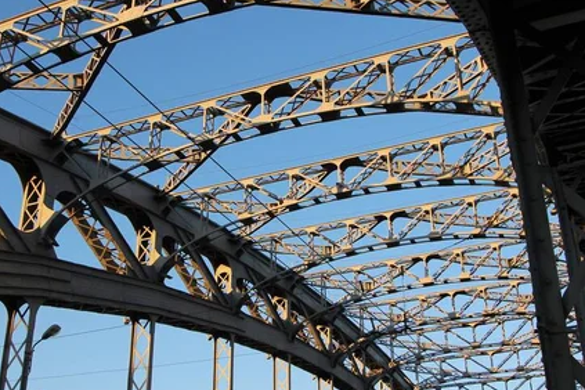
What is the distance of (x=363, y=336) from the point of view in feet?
112

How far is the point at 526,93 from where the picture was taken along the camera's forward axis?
6.98 m

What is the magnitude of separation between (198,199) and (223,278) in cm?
358

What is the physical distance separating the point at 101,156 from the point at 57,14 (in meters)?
5.69

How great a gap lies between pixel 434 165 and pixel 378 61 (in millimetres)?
4671

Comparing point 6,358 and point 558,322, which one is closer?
point 558,322

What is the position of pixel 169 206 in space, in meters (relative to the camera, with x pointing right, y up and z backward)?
(-3.60, -0.34, -23.70)

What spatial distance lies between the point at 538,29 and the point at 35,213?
14.7 meters

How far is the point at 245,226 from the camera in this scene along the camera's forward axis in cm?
2471

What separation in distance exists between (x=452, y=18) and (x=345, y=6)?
71.3 inches

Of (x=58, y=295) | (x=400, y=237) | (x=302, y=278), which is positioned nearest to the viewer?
(x=58, y=295)

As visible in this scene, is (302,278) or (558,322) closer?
(558,322)

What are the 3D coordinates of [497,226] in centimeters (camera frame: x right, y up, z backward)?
(631, -96, -2544)

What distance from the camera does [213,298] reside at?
25.9 metres

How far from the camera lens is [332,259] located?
26062 millimetres

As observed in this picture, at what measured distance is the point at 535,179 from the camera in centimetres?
670

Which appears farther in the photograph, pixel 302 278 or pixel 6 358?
pixel 302 278

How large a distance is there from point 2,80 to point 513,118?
39.8 feet

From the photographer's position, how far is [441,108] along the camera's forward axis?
17.6m

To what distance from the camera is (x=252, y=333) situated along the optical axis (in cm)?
2755

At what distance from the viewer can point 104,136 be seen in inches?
813

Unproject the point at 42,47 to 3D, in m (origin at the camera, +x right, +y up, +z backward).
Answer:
(-4.71, 2.77, -15.16)

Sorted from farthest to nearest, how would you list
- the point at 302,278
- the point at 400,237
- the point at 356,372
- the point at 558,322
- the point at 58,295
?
the point at 356,372 > the point at 302,278 > the point at 400,237 > the point at 58,295 > the point at 558,322
